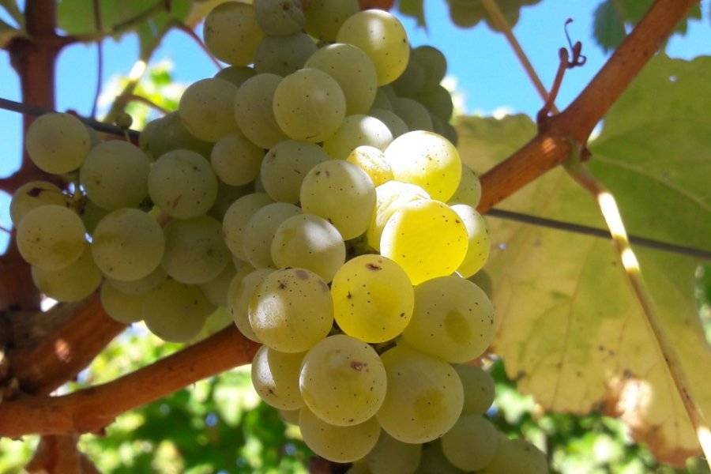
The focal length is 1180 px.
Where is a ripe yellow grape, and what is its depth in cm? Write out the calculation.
Location: (425, 239)
Opposite edges: (382, 230), (466, 249)
Apparent size = √((466 − 382)² + (249 − 230)²) = 86 px
True size ≈ 1.5 cm
Depth = focal length × true size / apparent size = 1180 × 1.5 / 86 = 20.6 cm
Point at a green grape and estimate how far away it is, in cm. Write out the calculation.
Location: (419, 396)
Opposite edges: (410, 347), (426, 442)
Apparent size = √((426 − 410)² + (442 − 347)²) = 96 px
True size ≈ 1.6 cm
Depth = focal length × true size / apparent size = 1180 × 1.6 / 96 = 19.7 cm
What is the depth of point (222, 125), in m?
0.26
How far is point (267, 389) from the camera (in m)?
0.21
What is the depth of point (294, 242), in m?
0.20
